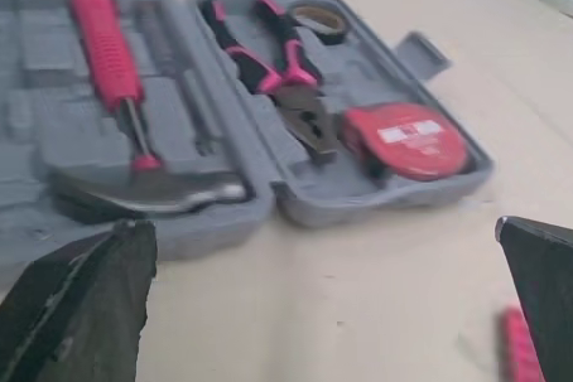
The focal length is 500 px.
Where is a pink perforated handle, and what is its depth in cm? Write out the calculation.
Pixel: (115, 78)
Opposite edges: (88, 53), (125, 41)
Span in pixels = sqrt((125 - 88)**2 + (53 - 41)**2) = 39 px
Actual span ~ 2.0 cm
Distance from the camera = focal length * actual span / span in pixels = 500 * 2.0 / 39 = 25.6 cm
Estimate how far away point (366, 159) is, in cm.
25.2
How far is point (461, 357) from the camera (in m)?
0.20
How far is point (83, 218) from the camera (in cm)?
19.0
